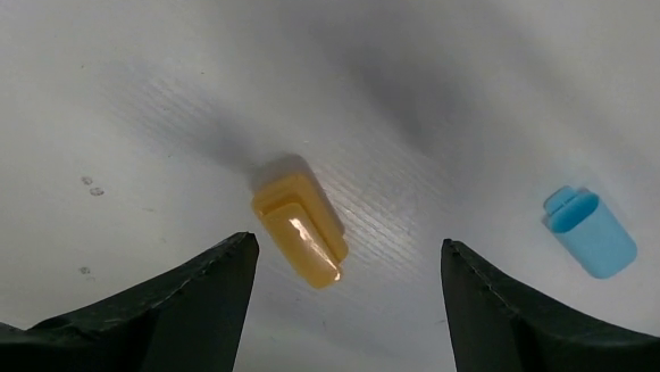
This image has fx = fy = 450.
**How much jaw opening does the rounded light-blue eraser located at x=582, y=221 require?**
The width of the rounded light-blue eraser located at x=582, y=221 is 2.4 cm.

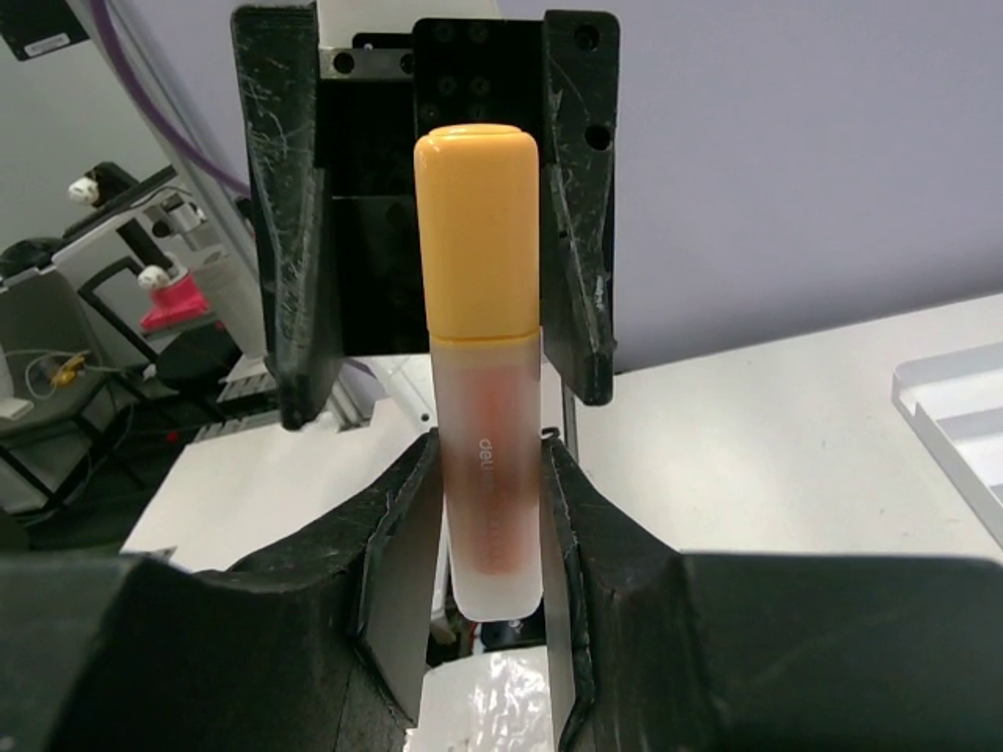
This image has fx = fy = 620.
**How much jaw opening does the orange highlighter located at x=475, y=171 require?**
The width of the orange highlighter located at x=475, y=171 is 2.3 cm.

